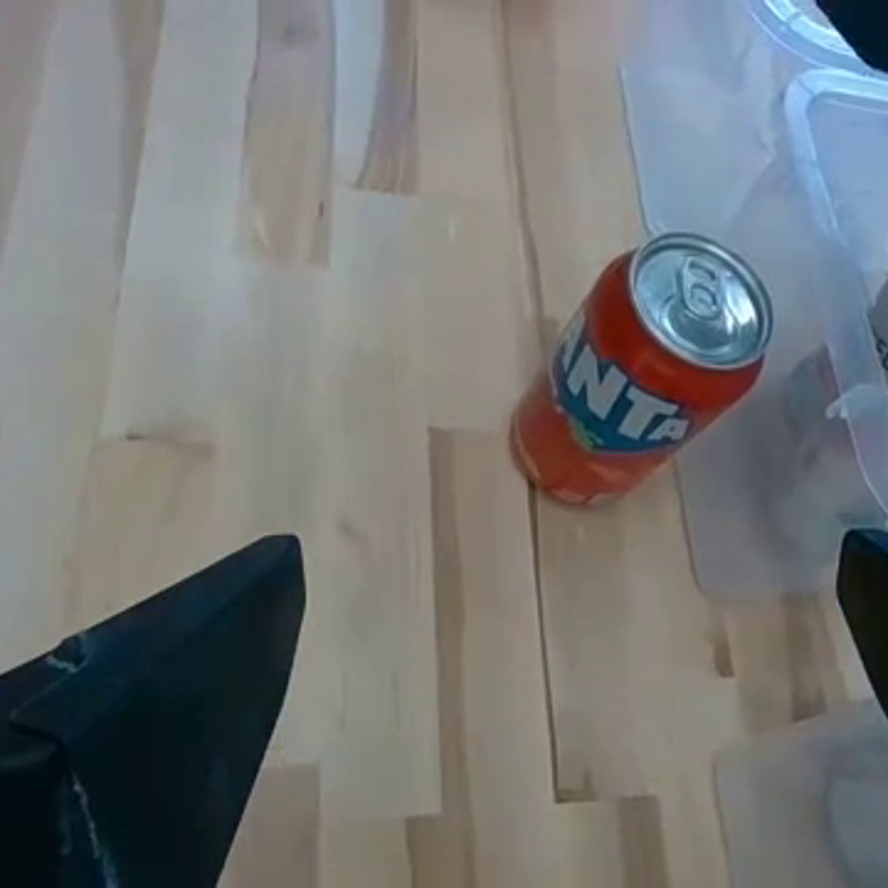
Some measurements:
**Question:** Tell me the gap between the fingertips and the red soda can. [inches]
**Answer:** 6.3 inches

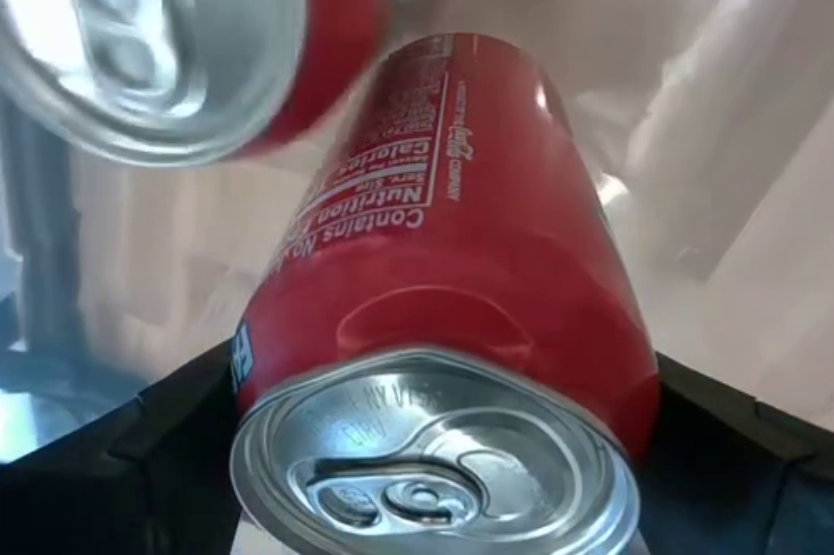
**Question:** Tell me the gap between the fingertips and the red soda can at pixel (444, 365). [inches]
**Answer:** 1.9 inches

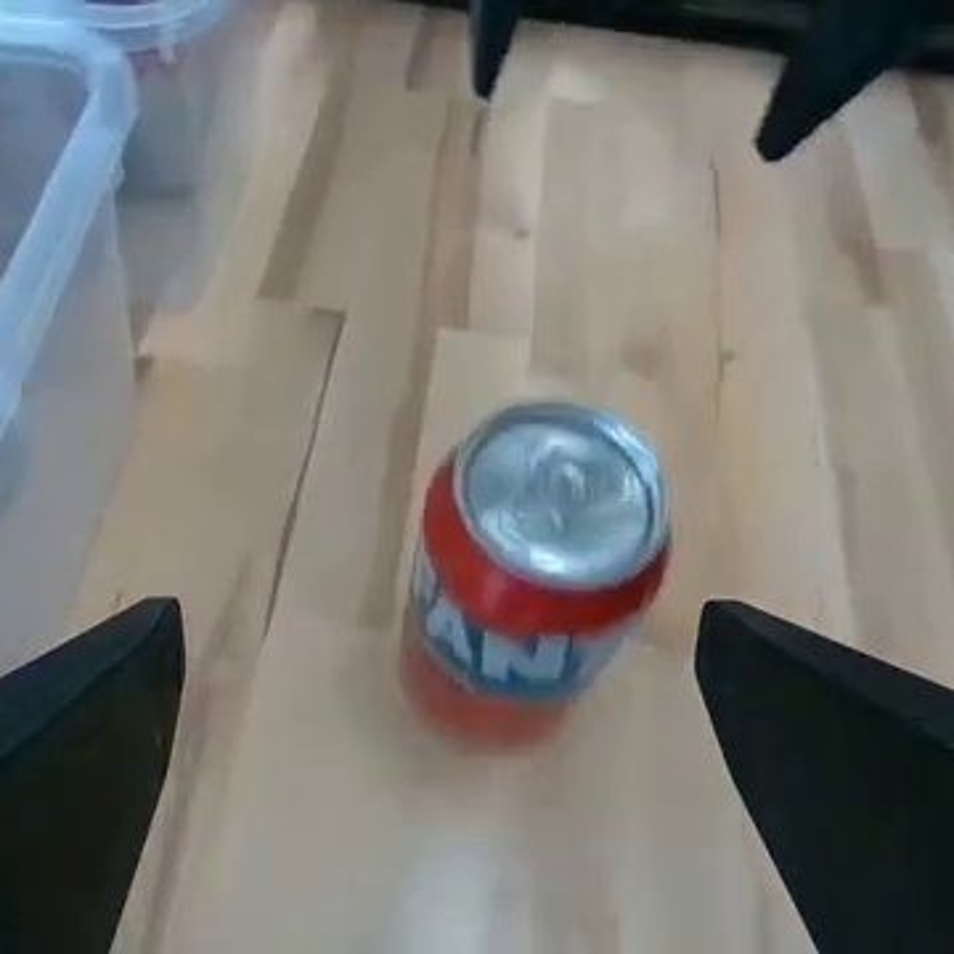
**Question:** Tell me the gap between the fingertips and the red soda can. [inches]
**Answer:** 4.0 inches

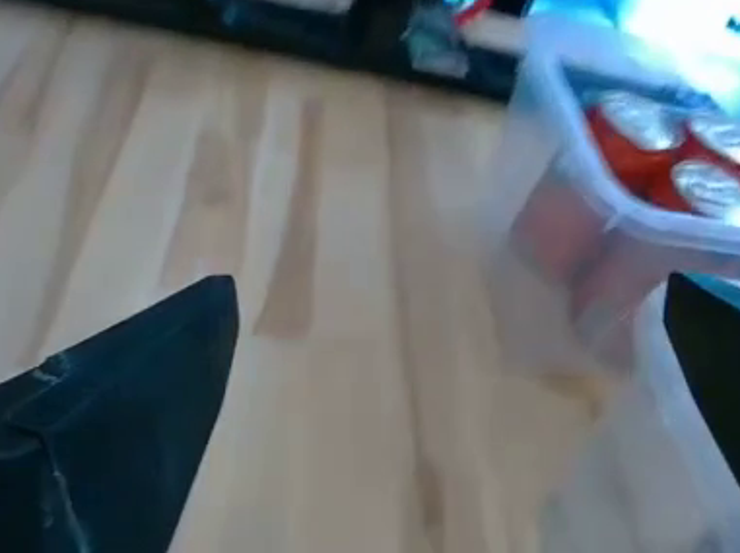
**Question:** Tell me the gap between the fingertips and the red soda can at pixel (725, 142). [inches]
**Answer:** 13.4 inches

